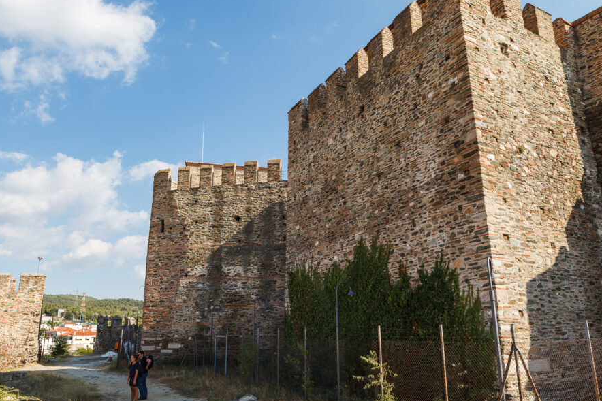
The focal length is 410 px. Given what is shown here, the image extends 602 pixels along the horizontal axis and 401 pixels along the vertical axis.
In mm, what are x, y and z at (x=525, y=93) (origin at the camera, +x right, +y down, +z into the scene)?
(5600, -2664, 10120)

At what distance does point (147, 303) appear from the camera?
19376 mm

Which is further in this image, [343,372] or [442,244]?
[343,372]

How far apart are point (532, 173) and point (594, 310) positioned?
3.46 meters

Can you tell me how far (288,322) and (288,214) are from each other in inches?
158

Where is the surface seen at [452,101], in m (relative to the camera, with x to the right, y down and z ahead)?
(3.53, -2.31, 9.49)

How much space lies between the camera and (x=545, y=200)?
30.6ft

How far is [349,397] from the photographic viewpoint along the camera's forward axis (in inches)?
382

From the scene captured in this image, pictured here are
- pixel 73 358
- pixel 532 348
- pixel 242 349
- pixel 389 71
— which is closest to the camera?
pixel 532 348

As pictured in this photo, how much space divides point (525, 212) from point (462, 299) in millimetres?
2448

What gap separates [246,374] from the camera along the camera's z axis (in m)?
13.8

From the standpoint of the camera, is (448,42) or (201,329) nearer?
(448,42)

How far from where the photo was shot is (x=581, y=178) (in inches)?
407

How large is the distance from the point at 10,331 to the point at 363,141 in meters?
19.1

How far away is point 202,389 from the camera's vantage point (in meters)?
12.9

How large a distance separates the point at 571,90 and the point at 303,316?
10.3 meters

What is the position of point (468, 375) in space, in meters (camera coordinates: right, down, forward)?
(3.35, 3.50, 8.07)

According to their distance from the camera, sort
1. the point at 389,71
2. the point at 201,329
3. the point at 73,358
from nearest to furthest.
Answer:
the point at 389,71 → the point at 201,329 → the point at 73,358

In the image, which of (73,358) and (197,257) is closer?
(197,257)

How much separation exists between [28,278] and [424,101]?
20538 millimetres

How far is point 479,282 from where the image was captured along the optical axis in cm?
812

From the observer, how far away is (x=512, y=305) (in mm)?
8016

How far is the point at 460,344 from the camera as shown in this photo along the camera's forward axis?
8.19 meters
